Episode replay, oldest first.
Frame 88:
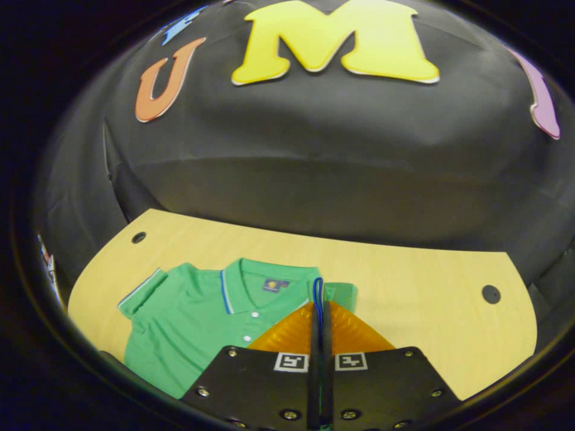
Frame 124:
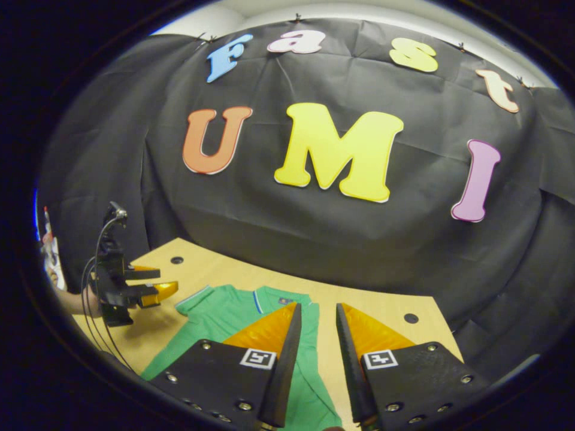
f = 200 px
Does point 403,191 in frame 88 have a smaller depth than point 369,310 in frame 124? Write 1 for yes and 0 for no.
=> 1
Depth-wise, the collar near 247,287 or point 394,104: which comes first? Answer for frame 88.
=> point 394,104
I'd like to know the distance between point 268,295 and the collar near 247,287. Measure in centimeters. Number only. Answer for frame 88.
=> 4.0
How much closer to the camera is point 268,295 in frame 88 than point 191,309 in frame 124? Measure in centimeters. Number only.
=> 14.7
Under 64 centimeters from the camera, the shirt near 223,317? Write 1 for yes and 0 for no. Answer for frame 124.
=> 1
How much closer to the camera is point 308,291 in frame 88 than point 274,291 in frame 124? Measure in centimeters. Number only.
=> 29.3
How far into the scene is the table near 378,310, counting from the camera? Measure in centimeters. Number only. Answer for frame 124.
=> 47.0
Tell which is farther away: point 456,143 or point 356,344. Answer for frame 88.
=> point 456,143
